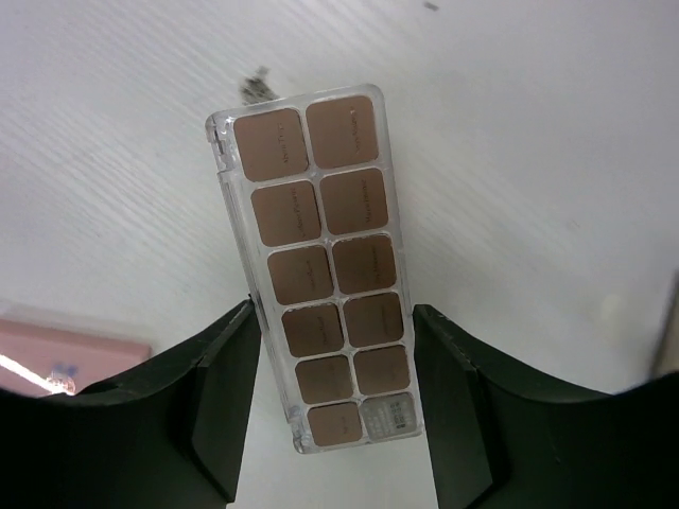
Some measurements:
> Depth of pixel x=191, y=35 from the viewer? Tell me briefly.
Around 15.2 cm.
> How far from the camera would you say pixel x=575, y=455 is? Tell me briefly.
Close to 4.9 cm.
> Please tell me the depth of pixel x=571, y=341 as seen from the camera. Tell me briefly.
Somewhere near 19.8 cm.
